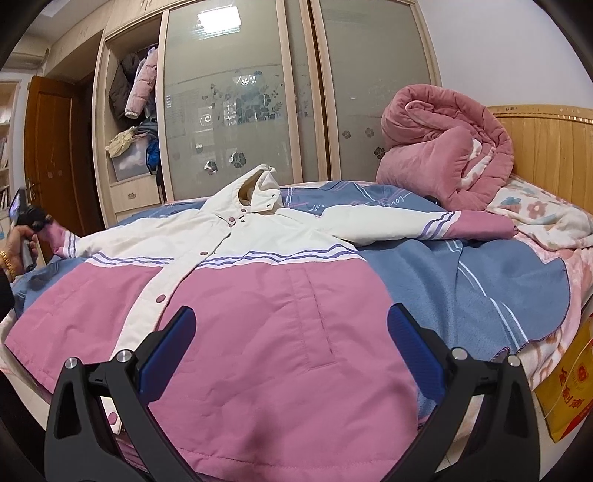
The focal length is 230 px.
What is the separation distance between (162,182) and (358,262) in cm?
137.2

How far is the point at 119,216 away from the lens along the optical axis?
1282mm

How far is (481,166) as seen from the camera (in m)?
0.598

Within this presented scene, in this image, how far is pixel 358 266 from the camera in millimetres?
274

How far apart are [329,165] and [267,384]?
1257 millimetres

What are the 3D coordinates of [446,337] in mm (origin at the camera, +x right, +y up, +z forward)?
(143, -90, 165)

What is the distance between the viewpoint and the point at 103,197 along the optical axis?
3.798 feet

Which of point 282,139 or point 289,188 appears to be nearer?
point 289,188

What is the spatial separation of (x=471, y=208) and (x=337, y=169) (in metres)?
0.813

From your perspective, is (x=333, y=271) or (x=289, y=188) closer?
(x=333, y=271)

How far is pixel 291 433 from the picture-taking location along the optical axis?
0.380 feet

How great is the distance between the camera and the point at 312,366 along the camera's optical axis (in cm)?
16.2

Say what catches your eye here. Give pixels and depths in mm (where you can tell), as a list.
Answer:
- bed (549, 130)
- blue blanket (482, 274): 245 mm
- rolled pink quilt (445, 148): 621 mm

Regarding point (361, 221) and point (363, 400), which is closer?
point (363, 400)

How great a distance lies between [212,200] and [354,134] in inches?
37.28

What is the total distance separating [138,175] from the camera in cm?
121.0

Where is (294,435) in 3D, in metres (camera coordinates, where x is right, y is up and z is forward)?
(0.000, -0.132, 0.114)

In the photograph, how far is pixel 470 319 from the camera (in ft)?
0.600
